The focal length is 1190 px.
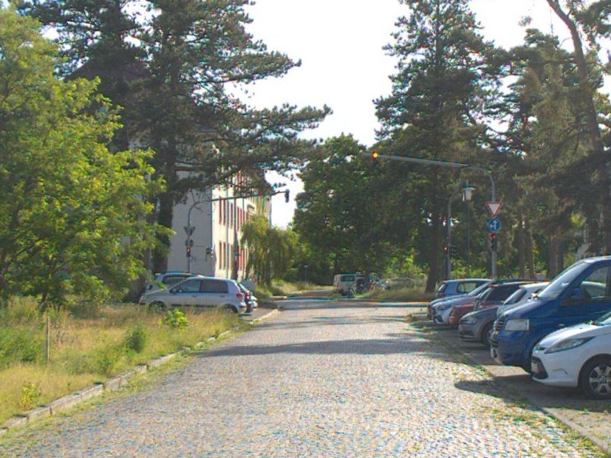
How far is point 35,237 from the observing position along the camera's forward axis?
138 feet

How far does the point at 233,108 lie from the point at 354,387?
47877 millimetres

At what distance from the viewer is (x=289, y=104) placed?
209ft

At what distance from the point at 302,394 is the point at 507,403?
269 centimetres

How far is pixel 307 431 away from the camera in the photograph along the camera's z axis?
1185 centimetres

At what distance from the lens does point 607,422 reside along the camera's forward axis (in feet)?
44.0

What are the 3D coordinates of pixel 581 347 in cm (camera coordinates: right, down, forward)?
(380, 155, 1618)

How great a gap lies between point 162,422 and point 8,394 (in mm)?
2711

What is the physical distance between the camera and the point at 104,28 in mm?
58275

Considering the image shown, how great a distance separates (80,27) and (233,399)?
46.6m

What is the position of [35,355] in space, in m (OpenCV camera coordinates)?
(-4.24, 1.91, 18.92)

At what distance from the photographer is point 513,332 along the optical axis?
18842 mm

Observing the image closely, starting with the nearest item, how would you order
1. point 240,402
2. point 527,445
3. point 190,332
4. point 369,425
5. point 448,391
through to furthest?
1. point 527,445
2. point 369,425
3. point 240,402
4. point 448,391
5. point 190,332

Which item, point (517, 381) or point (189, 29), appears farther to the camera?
point (189, 29)

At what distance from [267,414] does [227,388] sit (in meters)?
3.43

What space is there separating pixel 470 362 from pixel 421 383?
18.7 ft

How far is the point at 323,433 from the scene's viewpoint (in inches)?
455

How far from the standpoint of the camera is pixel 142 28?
67096mm

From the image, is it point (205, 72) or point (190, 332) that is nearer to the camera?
point (190, 332)

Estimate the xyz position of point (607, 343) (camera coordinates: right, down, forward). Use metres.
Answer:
(4.15, 1.50, 16.16)

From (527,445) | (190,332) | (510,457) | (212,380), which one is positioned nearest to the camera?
(510,457)

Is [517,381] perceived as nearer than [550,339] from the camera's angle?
No

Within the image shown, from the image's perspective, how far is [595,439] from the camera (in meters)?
11.8
